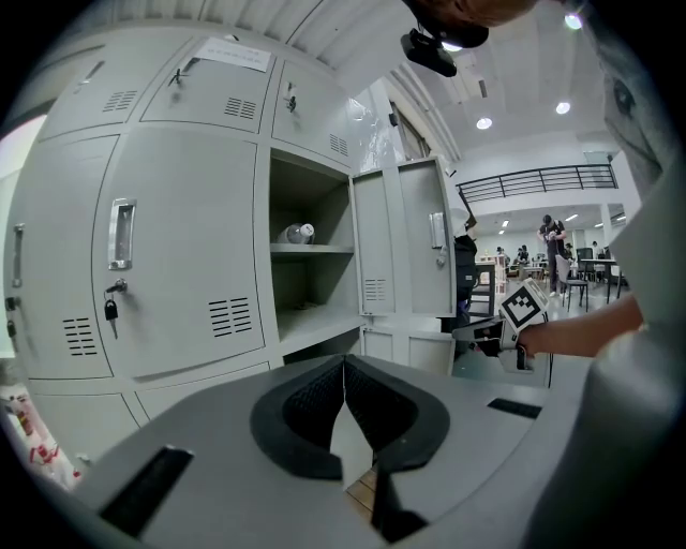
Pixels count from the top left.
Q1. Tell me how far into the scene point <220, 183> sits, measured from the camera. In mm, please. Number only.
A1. 226

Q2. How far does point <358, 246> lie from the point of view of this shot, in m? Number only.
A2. 0.458

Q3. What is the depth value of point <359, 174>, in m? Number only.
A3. 0.435

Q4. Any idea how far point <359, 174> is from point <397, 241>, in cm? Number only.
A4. 23.5

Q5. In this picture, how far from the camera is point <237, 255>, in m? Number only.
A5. 0.254

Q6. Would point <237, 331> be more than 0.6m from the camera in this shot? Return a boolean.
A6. False

